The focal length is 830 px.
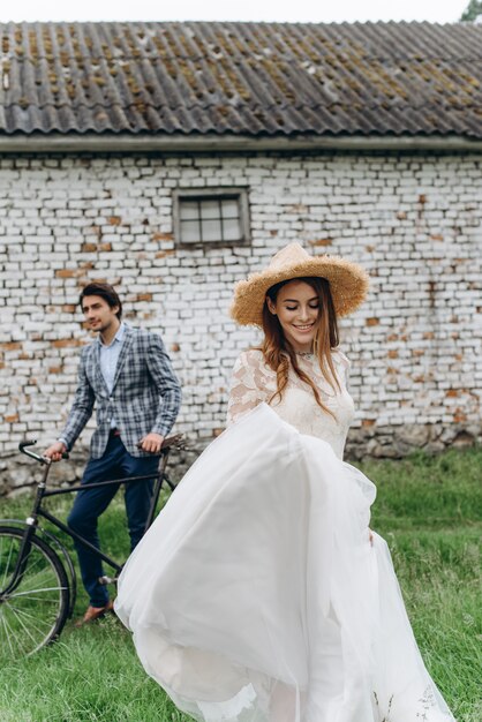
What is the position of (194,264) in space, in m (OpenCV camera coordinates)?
(-0.52, -1.07, 9.32)

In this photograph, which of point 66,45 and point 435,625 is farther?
point 66,45

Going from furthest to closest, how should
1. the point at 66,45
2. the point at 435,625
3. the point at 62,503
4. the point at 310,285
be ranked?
the point at 66,45
the point at 62,503
the point at 435,625
the point at 310,285

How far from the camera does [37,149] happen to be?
29.1 ft

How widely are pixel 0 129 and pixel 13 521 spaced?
17.2ft

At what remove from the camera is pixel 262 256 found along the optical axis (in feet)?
31.1

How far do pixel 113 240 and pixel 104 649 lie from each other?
225 inches

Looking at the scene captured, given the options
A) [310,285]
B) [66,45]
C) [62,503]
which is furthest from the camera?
[66,45]

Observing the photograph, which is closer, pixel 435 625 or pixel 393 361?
pixel 435 625

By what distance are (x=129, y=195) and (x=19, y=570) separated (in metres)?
5.52

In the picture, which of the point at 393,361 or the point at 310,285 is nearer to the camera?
the point at 310,285

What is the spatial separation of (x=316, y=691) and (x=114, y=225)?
7.19 m

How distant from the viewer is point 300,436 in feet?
9.03

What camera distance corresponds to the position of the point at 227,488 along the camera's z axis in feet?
8.77

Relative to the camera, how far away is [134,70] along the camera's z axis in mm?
10352

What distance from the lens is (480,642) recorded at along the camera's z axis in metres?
3.82

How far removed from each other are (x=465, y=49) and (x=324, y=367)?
10454 millimetres

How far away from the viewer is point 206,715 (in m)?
2.83

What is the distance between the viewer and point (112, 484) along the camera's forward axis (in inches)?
194

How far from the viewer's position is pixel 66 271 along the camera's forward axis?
912 cm

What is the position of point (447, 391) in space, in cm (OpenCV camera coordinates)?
(242, 36, 977)

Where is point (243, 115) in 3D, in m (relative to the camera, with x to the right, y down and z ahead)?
(0.03, -2.74, 9.32)

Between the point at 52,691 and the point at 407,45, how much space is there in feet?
35.4
